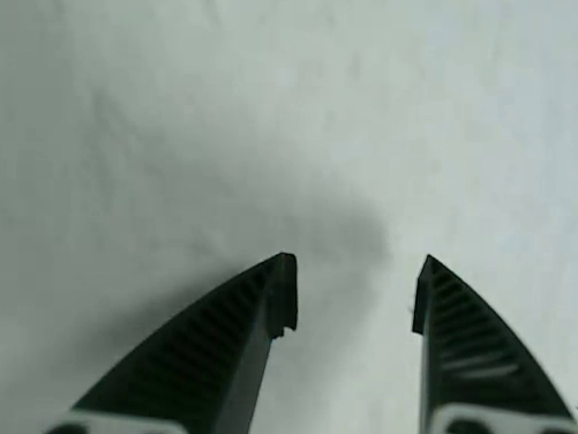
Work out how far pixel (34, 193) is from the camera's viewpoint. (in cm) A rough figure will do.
approx. 13 cm
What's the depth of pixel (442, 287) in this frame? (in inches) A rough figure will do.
approx. 4 in
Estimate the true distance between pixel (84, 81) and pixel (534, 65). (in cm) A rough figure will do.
approx. 12 cm
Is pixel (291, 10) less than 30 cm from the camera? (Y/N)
Y
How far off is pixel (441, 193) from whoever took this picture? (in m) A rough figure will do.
approx. 0.14 m
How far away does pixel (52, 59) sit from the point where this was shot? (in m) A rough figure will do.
approx. 0.12 m
